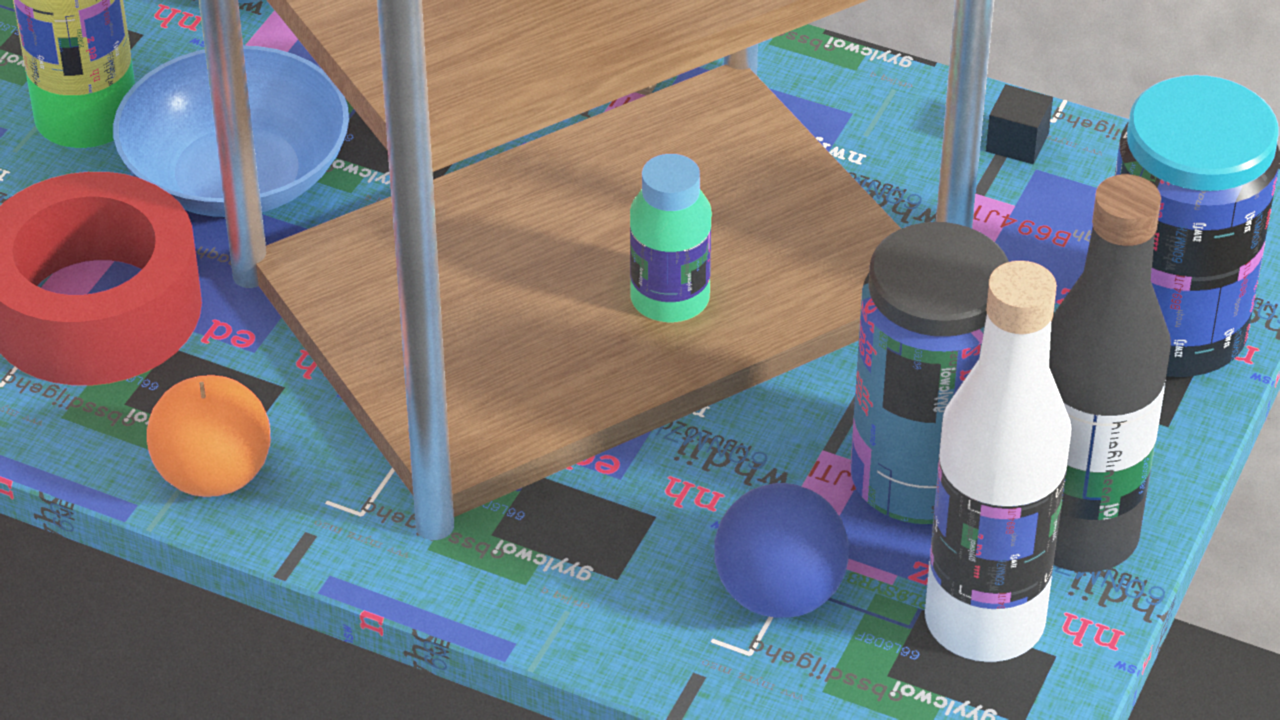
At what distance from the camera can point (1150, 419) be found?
1.62 meters

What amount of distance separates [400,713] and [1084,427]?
3.354 ft

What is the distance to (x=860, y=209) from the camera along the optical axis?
6.065 feet

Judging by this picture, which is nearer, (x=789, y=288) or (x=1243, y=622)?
(x=789, y=288)

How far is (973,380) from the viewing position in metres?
1.54

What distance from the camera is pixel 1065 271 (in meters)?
1.84

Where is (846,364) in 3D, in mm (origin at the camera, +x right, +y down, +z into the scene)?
(110, 2, 1789)

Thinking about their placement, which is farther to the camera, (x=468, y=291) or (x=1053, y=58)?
(x=1053, y=58)

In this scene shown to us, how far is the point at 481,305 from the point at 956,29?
0.997 ft

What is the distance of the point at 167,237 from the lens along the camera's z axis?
1.79 metres

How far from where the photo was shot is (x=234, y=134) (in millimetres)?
1750

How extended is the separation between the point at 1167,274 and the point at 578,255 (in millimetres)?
322

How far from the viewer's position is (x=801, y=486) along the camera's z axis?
64.96 inches

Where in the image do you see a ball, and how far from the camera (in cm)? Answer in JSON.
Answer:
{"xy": [781, 550], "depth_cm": 162.0}

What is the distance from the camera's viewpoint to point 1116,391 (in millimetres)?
1592

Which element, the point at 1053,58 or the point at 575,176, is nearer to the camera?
the point at 575,176

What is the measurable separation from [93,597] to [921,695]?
44.31 inches

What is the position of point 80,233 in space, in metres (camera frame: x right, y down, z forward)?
(-0.306, -0.069, 1.830)
